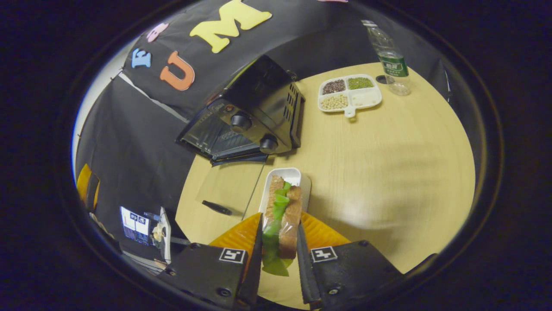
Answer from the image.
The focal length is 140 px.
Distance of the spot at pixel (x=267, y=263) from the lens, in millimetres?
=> 89 millimetres
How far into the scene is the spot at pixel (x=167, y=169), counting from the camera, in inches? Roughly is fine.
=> 38 inches
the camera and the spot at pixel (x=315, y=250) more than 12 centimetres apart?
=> No
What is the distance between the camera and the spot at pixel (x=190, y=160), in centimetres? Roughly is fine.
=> 93 centimetres
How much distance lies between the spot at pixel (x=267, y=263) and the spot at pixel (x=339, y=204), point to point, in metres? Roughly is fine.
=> 0.16 metres
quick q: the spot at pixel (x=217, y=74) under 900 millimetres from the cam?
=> Yes
